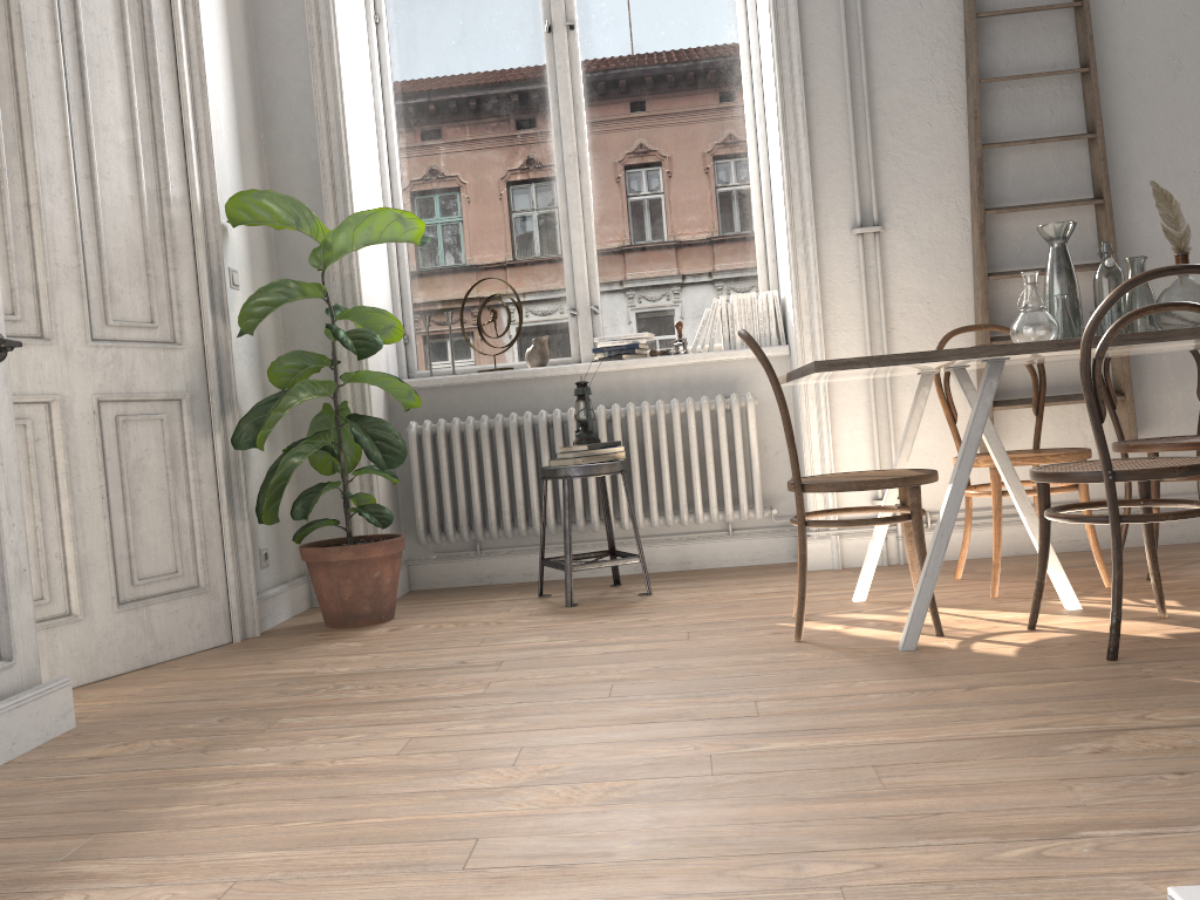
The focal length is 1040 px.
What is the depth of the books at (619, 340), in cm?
462.7
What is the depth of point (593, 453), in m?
4.104
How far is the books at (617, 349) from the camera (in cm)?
464.0
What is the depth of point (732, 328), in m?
4.605
